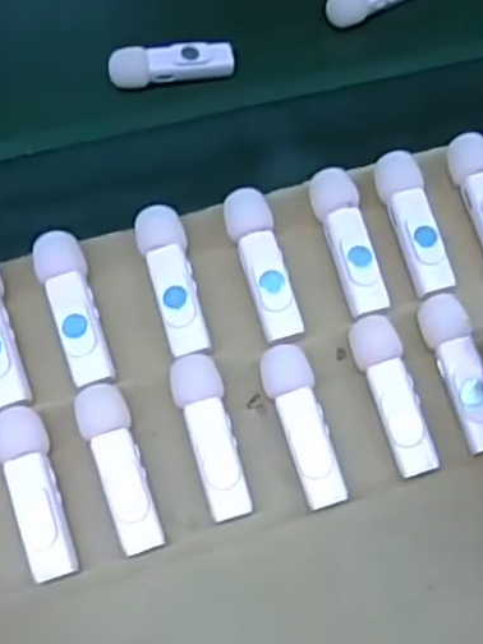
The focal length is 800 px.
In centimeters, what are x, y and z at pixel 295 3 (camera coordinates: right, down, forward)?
(3.2, -18.3, 47.1)

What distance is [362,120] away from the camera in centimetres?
42.9

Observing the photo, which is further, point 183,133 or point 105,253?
point 183,133

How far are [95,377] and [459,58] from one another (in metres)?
0.28

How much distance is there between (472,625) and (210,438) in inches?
4.76

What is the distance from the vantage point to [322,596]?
28.9cm

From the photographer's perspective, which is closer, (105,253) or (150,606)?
(150,606)

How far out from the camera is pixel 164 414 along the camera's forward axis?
31.5 cm

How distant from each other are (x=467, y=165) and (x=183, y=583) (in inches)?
8.29

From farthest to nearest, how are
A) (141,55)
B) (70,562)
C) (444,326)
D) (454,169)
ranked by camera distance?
(141,55) → (454,169) → (444,326) → (70,562)

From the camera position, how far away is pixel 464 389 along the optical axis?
0.31 meters

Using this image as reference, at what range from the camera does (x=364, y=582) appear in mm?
292

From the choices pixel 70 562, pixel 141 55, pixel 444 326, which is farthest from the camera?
pixel 141 55

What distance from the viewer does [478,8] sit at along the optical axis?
45.7cm

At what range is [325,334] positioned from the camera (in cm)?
33.1

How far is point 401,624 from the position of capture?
0.29 metres

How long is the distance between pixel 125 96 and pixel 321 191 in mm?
147

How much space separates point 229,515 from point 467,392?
0.10m

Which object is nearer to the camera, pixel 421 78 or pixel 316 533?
pixel 316 533

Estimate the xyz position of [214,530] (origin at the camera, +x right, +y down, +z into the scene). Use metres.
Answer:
(-0.010, 0.079, 0.298)

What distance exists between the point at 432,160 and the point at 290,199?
0.218 ft

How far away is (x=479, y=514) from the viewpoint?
0.31 m

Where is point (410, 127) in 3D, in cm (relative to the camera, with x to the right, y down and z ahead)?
(9.1, -10.3, 43.0)
